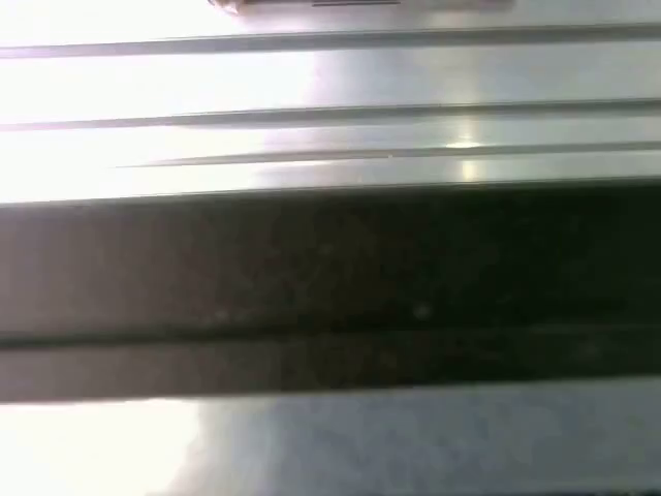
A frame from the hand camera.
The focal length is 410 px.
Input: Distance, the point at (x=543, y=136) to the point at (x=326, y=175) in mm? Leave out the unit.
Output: 112
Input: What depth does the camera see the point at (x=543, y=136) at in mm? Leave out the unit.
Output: 207
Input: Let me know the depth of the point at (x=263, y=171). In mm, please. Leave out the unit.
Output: 206
